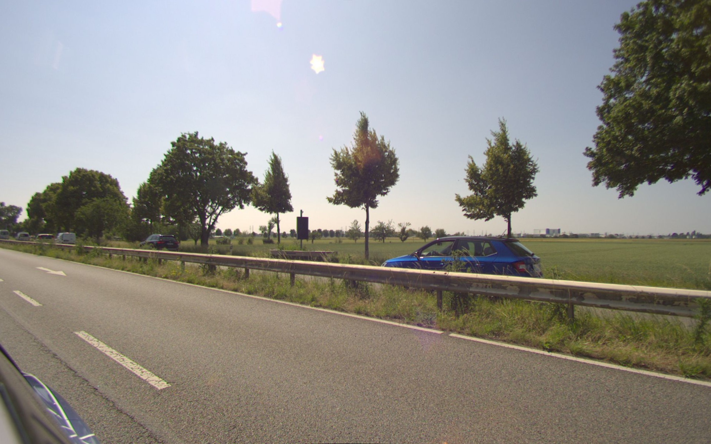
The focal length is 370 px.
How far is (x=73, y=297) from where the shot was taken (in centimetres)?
836

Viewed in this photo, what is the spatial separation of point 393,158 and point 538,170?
9543 millimetres

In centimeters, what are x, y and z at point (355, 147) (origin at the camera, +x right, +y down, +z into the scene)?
(39, -512, 2640)

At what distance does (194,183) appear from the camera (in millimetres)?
34434

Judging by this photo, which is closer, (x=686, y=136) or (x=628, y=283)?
(x=628, y=283)

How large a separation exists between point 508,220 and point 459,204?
290 centimetres

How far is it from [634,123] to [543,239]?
1124cm

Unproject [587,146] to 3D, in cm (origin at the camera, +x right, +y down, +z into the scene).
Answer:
(1030, -312, 1600)

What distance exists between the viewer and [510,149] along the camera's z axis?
66.7 feet

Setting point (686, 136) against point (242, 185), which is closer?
point (686, 136)

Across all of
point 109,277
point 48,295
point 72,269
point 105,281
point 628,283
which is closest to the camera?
point 628,283

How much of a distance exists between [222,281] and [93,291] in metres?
3.09

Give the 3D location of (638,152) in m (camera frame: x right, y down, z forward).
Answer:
(11.26, -2.59, 14.43)

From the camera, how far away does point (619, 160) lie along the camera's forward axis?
1570cm

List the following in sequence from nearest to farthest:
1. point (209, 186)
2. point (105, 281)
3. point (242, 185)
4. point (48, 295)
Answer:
point (48, 295) < point (105, 281) < point (209, 186) < point (242, 185)

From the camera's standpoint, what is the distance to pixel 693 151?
1572 cm

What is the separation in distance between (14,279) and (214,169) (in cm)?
2575

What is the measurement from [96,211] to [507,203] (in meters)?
64.6

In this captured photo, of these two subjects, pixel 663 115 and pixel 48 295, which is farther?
pixel 663 115

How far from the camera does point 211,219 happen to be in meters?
39.4

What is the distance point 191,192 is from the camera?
3425 centimetres

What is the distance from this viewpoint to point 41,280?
1173 cm

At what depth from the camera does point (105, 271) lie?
1432 cm
